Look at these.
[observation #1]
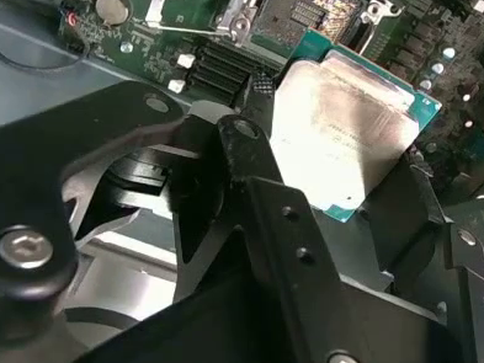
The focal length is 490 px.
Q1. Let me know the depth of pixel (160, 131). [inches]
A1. about 4.0 inches

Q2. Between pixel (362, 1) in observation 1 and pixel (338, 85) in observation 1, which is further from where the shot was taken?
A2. pixel (362, 1) in observation 1

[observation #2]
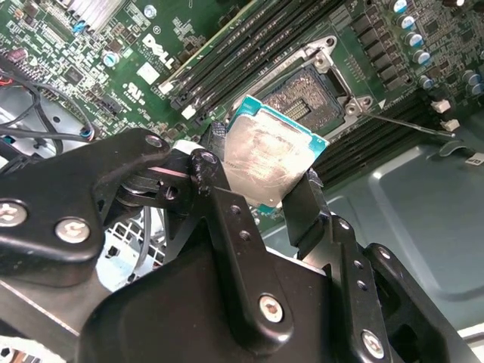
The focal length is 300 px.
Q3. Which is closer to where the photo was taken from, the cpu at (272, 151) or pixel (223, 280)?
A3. pixel (223, 280)

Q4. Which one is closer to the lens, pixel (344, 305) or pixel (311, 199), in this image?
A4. pixel (344, 305)

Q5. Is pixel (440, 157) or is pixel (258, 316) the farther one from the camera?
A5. pixel (440, 157)

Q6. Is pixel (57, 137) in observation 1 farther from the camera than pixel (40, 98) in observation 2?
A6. no

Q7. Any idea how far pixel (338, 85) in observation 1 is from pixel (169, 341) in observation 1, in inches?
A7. about 3.6 inches

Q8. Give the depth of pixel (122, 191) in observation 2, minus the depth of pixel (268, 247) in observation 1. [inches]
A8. 1.1 inches

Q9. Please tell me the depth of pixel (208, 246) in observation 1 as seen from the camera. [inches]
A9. about 3.9 inches

